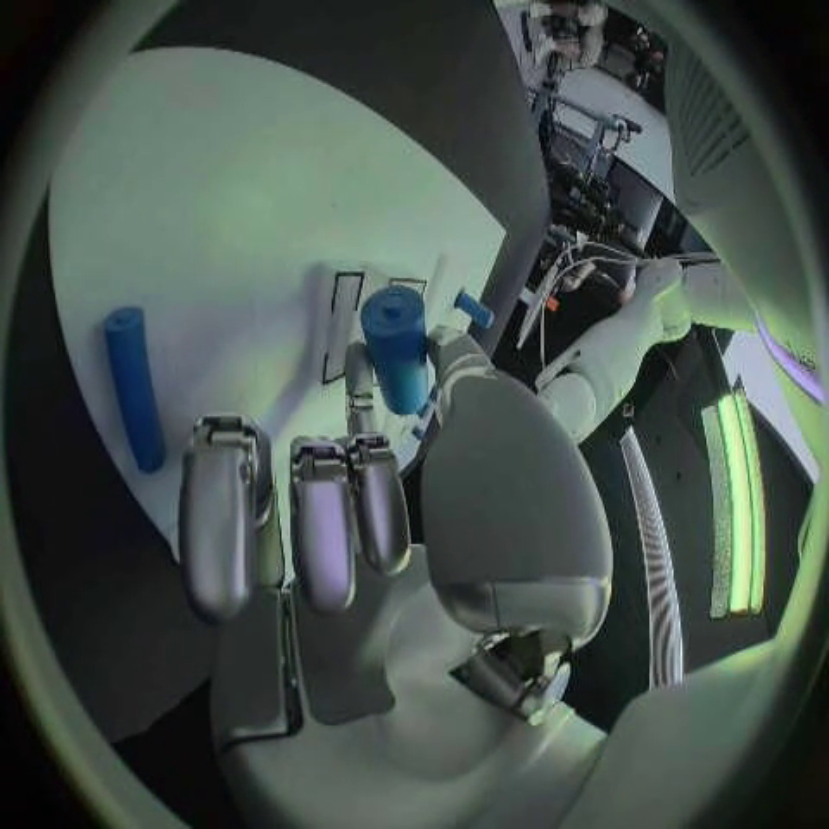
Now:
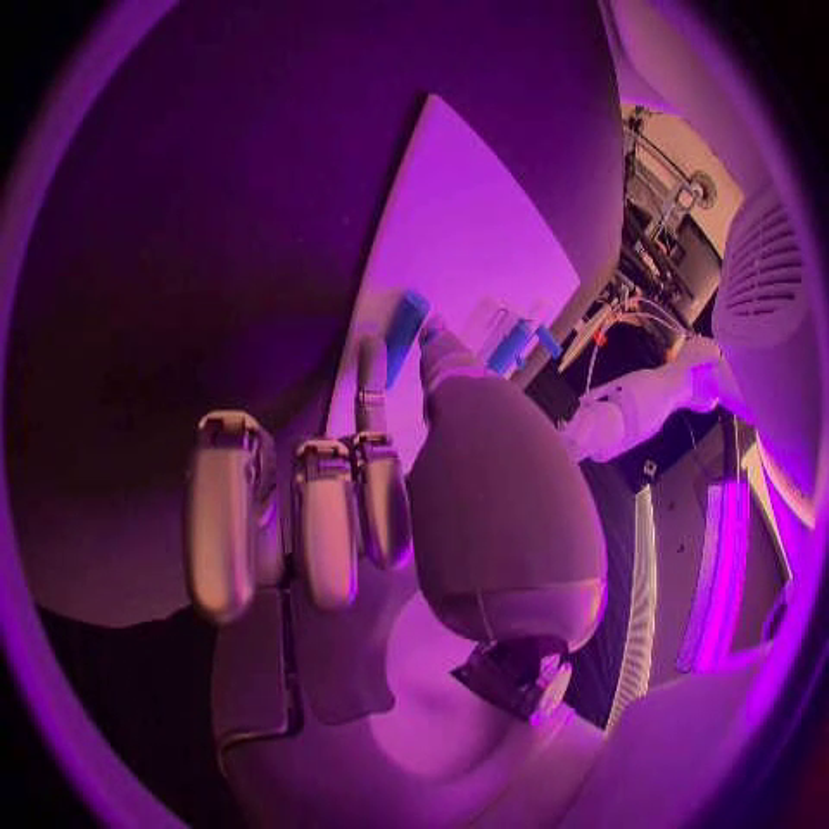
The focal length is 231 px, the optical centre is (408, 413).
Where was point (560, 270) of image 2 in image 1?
[463, 209]
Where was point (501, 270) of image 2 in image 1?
[326, 213]
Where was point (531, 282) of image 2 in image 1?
[411, 228]
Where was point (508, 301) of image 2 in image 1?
[377, 264]
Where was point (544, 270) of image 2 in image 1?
[431, 207]
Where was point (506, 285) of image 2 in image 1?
[357, 239]
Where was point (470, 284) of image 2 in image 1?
[263, 252]
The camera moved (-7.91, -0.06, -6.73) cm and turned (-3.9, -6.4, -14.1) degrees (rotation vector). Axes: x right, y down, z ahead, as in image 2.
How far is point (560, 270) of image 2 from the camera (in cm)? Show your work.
In image 1: (463, 209)
Lens distortion: too large to triangulate
Depth ~ 22.2 cm
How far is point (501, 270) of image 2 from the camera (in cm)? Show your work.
In image 1: (326, 213)
Lens distortion: too large to triangulate
Depth ~ 15.4 cm
